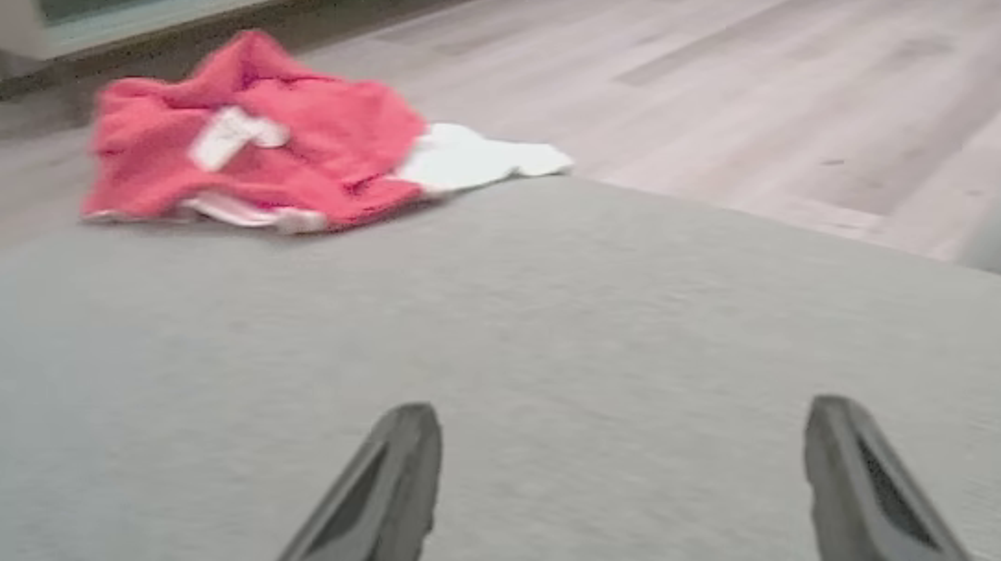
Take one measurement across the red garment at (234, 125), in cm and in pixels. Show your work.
Physical size ~ 18.8 cm
Endpoints: (97, 119), (420, 134)
Size in the image = sqrt((420 - 97)**2 + (134 - 119)**2) = 323 px
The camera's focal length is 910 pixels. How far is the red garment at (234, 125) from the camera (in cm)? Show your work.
Distance = focal length * physical size / size in the image = 910 * 18.8 / 323 = 53.0 cm
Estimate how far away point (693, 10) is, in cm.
226.7
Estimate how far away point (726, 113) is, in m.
1.66
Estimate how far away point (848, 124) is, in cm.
157.8
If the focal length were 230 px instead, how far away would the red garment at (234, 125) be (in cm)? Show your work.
Distance = focal length * physical size / size in the image = 230 * 18.8 / 323 = 13.4 cm
